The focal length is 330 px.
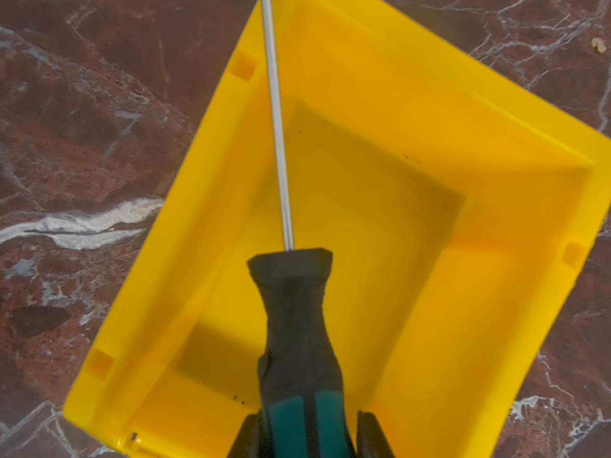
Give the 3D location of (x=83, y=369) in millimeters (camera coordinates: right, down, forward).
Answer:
(-63, 37, 92)

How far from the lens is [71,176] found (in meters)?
0.170

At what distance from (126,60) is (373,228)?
0.148m

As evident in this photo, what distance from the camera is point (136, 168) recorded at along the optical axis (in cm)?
17.1

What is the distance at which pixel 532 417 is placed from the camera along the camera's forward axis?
176 mm

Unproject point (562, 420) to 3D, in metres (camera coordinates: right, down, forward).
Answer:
(0.145, 0.101, 0.177)

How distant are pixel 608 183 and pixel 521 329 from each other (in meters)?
0.050

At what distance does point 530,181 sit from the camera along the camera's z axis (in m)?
0.120

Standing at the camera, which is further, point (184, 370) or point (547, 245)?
point (184, 370)

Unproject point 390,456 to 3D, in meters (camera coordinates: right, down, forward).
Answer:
(0.019, 0.048, 0.072)

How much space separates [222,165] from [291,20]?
0.146 ft

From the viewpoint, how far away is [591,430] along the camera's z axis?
17.7cm

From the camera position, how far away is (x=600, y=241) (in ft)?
0.589

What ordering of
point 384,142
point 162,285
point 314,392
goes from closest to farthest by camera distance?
point 314,392, point 162,285, point 384,142

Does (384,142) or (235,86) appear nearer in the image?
(235,86)

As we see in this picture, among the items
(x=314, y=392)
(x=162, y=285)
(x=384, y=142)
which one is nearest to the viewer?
(x=314, y=392)

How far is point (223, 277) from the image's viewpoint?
0.549 ft

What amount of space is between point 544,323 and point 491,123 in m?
0.061

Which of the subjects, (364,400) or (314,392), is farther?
(364,400)

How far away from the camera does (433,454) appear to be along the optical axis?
106mm

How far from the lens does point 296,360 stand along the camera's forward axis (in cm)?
7.5

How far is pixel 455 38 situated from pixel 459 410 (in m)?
0.169
